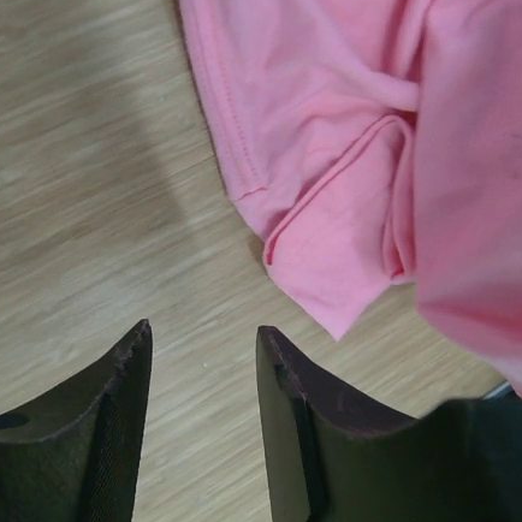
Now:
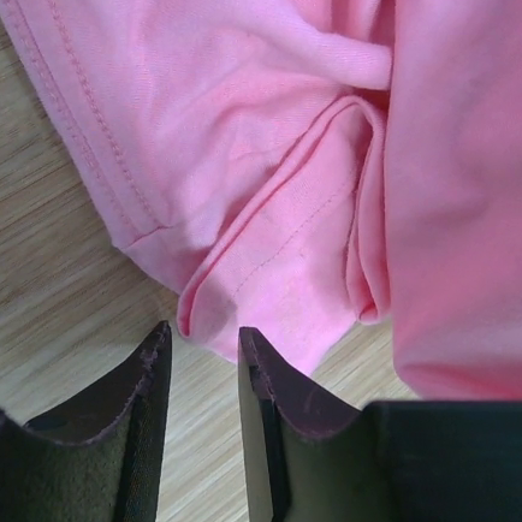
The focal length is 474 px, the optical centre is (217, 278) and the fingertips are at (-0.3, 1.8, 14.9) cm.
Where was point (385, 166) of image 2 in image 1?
[414, 164]
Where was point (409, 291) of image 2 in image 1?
[430, 258]
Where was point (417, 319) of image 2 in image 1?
[436, 277]
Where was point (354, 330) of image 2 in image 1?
[387, 290]
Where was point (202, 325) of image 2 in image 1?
[278, 269]
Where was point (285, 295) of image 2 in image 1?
[338, 254]
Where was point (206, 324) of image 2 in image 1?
[281, 269]
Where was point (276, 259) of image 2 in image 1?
[333, 224]
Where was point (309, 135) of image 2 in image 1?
[362, 139]
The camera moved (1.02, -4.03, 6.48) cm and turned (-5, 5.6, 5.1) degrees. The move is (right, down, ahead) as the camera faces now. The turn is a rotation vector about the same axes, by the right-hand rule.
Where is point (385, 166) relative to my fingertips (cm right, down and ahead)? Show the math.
Same point in image 1: (414, 164)
Lens distortion: small
Corrected for the turn = (414, 164) rotated by (5, -5.6, -5.1) degrees = (354, 109)
Parallax in y = 109 − 166 = -57 px
Pixels from centre = 109 − 278 = -169 px
Depth = (focal length × move down − pixels from centre × move ahead) ÷ parallax = (474 × (-4.03) − (-169) × 6.48) ÷ (-57) = (-1910.22 − (-1095.12)) ÷ (-57) = -815.1 ÷ (-57) = 14.3 cm
Right of the camera = (x − centre x) × depth ÷ focal length = (385 − 217) × 14.3 ÷ 474 = 5.1 cm
Down from the camera = (y − centre y) × depth ÷ focal length = (166 − 278) × 14.3 ÷ 474 = -3.4 cm
Offset = (right, down, depth) − fingertips = (5.1, -3.4, 14.3) − (-0.3, 1.8, 14.9) = (5.4, -5.2, -0.6) cm
Between the fingers? no
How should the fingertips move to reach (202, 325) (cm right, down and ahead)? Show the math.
Same point in image 1: (278, 269)
Lens distortion: small
Corrected for the turn = (278, 269) rotated by (5, -5.6, -5.1) degrees = (229, 224)
Parallax in y = 224 − 325 = -101 px
Pixels from centre = 224 − 278 = -54 px
Depth = (focal length × move down − pixels from centre × move ahead) ÷ parallax = (474 × (-4.03) − (-54) × 6.48) ÷ (-101) = (-1910.22 − (-349.92)) ÷ (-101) = -1560.3 ÷ (-101) = 15.4 cm
Right of the camera = (x − centre x) × depth ÷ focal length = (202 − 217) × 15.4 ÷ 474 = -0.5 cm
Down from the camera = (y − centre y) × depth ÷ focal length = (325 − 278) × 15.4 ÷ 474 = 1.5 cm
Offset = (right, down, depth) − fingertips = (-0.5, 1.5, 15.4) − (-0.3, 1.8, 14.9) = (-0.2, -0.3, 0.5) cm
Between the fingers? maybe
